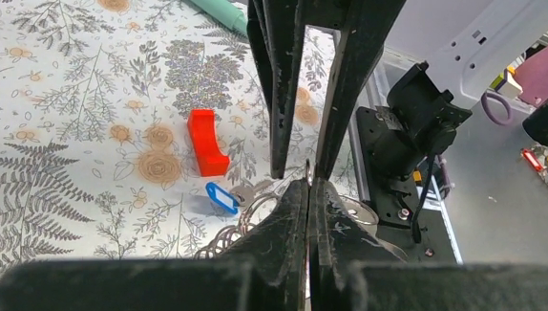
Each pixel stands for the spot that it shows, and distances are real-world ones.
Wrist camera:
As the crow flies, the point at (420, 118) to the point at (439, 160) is 18.0 centimeters.
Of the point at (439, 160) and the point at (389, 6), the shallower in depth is the point at (389, 6).
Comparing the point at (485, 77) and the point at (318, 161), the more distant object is the point at (485, 77).
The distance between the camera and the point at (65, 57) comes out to 48.3 centimeters.
